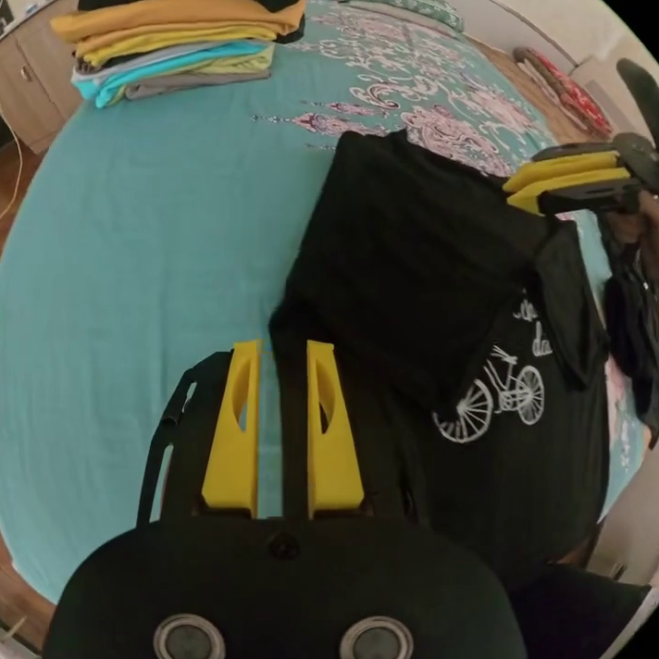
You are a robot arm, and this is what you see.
Between the spot at pixel (101, 528) and the spot at pixel (271, 143), the one closer to the camera is the spot at pixel (101, 528).
The spot at pixel (229, 312) and the spot at pixel (435, 239) differ in depth, and the closer of them is the spot at pixel (229, 312).
Measured in 3D, the distance from the spot at pixel (229, 312) to the spot at pixel (435, 239) is 8.7 inches.
From the camera's viewpoint, the closer of the spot at pixel (122, 411) and the spot at pixel (454, 282) is the spot at pixel (122, 411).
The range from the camera to the spot at pixel (369, 289) is 9.2 inches.
Taking depth into account, the spot at pixel (454, 282) and the spot at pixel (369, 289) are 3.8 inches apart.
The spot at pixel (122, 411) and the spot at pixel (101, 528) are 4.9 inches apart.
